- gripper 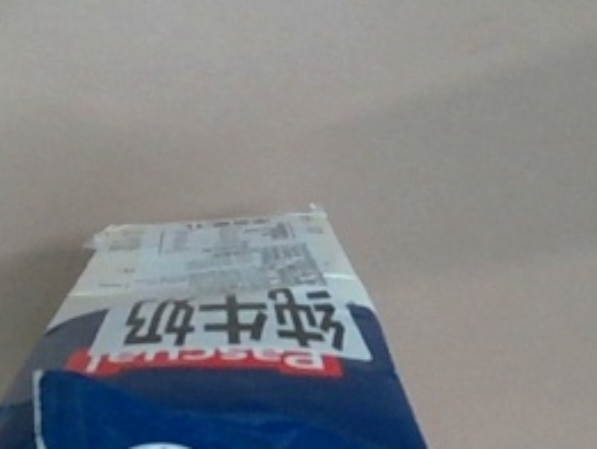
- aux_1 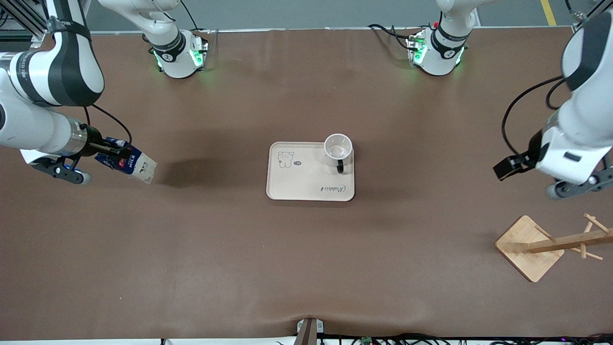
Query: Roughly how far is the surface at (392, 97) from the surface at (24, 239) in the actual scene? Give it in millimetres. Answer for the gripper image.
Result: Estimated: 177 mm.
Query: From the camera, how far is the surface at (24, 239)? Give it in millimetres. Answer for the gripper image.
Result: About 397 mm from the camera.
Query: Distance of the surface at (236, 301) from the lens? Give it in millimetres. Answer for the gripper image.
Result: About 187 mm from the camera.
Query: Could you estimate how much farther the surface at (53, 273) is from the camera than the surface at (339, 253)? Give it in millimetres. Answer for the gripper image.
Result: 141 mm more distance.
